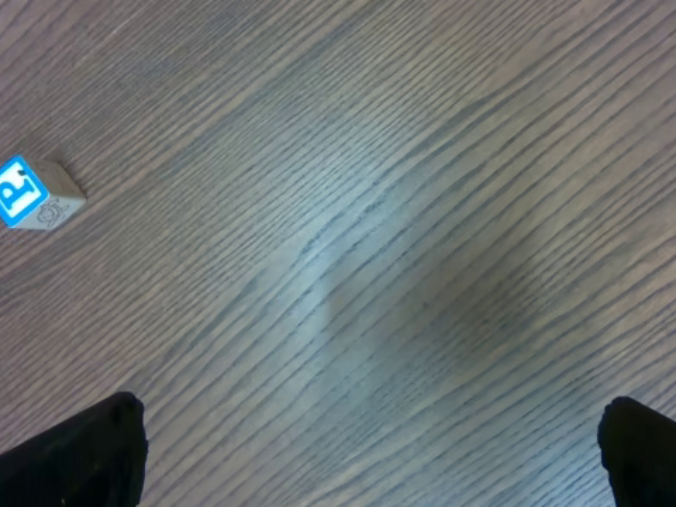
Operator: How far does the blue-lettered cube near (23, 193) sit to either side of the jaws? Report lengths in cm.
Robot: Around 19.9 cm to the left.
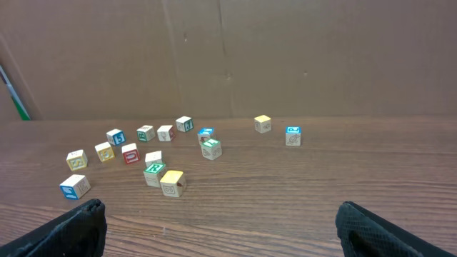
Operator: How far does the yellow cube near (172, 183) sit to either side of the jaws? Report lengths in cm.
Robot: Around 8.8 cm to the left.
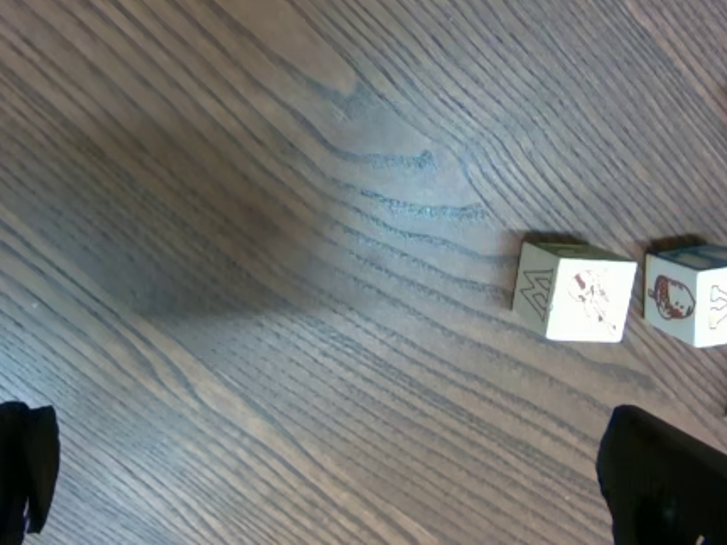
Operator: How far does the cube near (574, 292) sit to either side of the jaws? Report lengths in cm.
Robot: Around 9.6 cm to the right.
